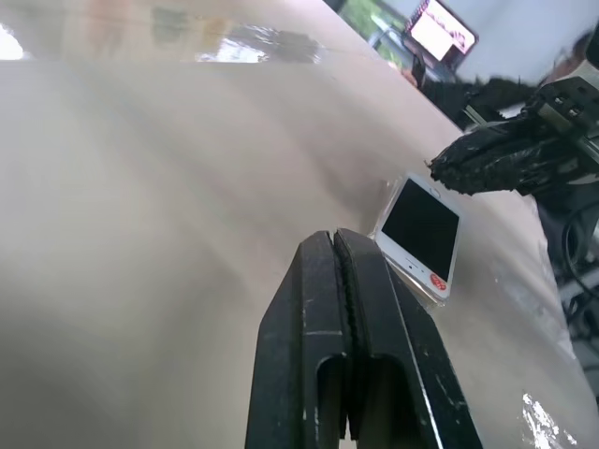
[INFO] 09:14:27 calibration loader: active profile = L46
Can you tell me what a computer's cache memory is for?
It keeps frequently used data close to the processor so it can be reached faster.
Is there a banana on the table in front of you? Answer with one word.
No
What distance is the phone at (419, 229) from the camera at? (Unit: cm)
24.3 cm
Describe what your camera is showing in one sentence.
My closed black gripper points over a pale table where a white phone with a dark screen lies, with another black gripper at the right and a lit monitor in the blurry background.
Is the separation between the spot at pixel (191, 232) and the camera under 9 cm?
No
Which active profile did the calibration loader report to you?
Profile L46
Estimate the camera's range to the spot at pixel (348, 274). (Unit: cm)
7.2 cm
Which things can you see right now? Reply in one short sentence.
I can see a white phone, a pale table, black grippers, pieces of shiny clear tape and a lit monitor.
